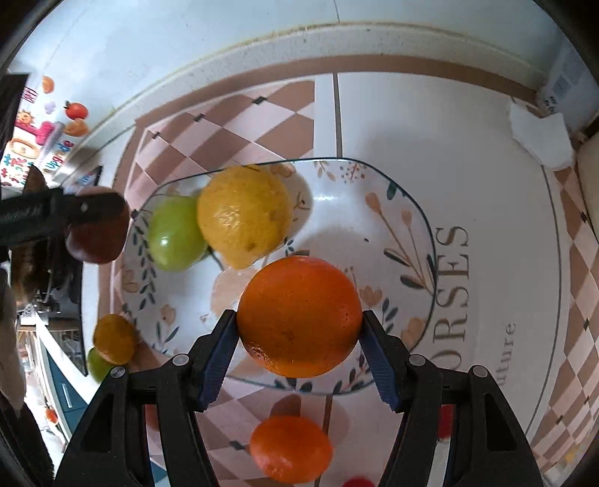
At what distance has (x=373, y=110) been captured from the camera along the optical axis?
0.17 m

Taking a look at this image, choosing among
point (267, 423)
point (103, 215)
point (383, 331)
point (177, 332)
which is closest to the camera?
point (383, 331)

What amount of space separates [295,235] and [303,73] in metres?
0.19

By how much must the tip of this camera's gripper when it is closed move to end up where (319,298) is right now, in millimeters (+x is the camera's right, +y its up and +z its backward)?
(8, 18, 32)

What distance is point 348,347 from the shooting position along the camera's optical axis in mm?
101

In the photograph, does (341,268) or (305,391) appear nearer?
(305,391)

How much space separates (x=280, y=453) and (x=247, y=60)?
1.233 ft

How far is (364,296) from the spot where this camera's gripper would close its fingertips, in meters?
0.05

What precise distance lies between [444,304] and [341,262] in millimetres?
84

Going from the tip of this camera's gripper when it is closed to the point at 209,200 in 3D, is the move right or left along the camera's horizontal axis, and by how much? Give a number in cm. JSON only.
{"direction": "left", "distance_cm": 5.2}

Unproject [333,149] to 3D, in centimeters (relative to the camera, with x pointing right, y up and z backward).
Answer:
(2.9, 8.8, -17.8)

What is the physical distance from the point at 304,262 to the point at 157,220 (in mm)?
116

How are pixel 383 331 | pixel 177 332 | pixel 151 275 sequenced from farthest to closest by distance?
pixel 151 275, pixel 177 332, pixel 383 331

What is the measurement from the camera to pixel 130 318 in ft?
0.71

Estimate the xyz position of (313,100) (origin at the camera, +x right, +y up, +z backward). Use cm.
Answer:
(1.5, 15.1, -19.0)

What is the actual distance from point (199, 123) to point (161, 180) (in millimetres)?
82

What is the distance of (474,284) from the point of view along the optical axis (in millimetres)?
135

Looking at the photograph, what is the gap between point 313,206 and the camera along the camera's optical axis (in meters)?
0.17

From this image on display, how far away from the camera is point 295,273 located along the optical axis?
0.339ft

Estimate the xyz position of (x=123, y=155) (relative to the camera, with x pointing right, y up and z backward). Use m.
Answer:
(-0.283, 0.161, -0.271)

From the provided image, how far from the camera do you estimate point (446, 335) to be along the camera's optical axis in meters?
0.14

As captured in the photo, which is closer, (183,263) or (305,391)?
(305,391)

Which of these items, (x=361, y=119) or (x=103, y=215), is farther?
(x=361, y=119)

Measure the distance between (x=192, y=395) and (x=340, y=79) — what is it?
273mm

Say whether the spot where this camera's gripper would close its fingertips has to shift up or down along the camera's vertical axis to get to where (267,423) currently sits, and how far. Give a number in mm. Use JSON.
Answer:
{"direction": "down", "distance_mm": 85}

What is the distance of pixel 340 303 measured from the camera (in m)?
0.10

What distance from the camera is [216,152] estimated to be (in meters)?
0.21
